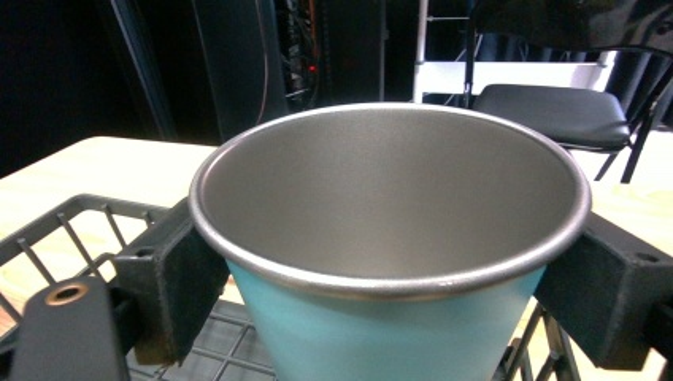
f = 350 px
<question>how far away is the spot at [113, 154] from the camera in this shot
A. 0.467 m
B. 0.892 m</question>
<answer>A</answer>
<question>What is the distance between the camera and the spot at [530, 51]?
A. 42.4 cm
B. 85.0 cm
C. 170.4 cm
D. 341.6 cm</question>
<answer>C</answer>
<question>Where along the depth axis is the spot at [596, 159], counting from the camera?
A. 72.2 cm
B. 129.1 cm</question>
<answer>B</answer>
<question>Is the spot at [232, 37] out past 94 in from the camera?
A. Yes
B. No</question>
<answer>B</answer>
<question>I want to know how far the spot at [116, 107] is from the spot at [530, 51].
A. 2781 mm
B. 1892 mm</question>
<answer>B</answer>
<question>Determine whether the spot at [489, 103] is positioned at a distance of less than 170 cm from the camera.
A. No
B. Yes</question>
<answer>B</answer>
